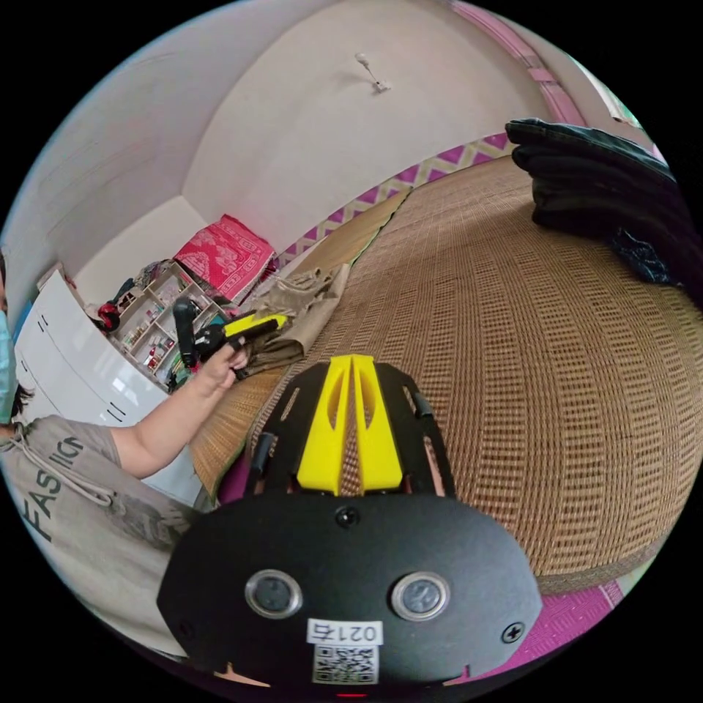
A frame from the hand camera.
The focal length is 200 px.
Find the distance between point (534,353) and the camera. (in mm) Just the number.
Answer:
207
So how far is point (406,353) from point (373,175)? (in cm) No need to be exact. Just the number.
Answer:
237
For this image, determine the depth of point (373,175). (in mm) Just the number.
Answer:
1694
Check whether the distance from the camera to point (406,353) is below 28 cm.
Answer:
no
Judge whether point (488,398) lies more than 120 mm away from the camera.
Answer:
yes
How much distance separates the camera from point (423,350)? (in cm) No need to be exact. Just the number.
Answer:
33
